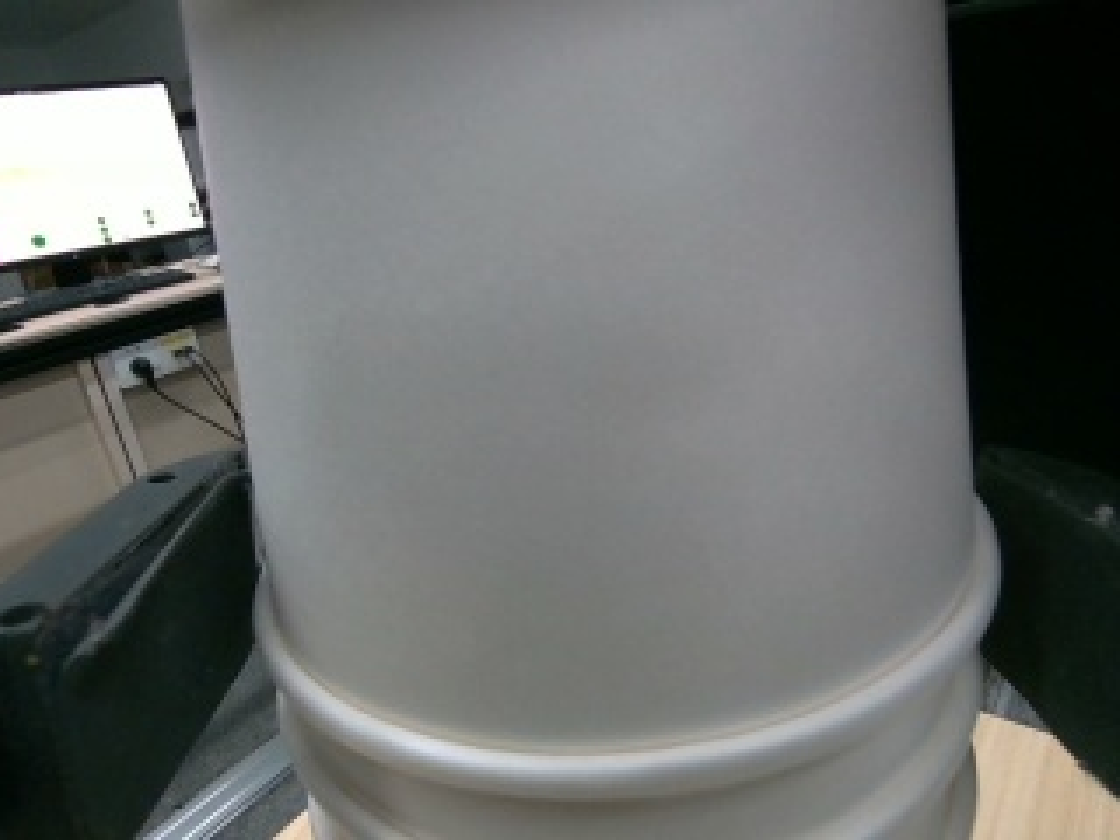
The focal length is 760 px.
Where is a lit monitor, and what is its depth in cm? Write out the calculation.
Pixel: (19, 180)
Edge pixels: (7, 93), (38, 262)
Size in the image = √((38 - 7)² + (262 - 93)²) = 172 px
True size ≈ 32.6 cm
Distance from the camera = focal length · true size / size in the image = 760 · 32.6 / 172 = 144.0 cm
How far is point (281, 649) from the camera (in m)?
0.073
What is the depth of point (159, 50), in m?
3.967
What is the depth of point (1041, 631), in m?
0.078
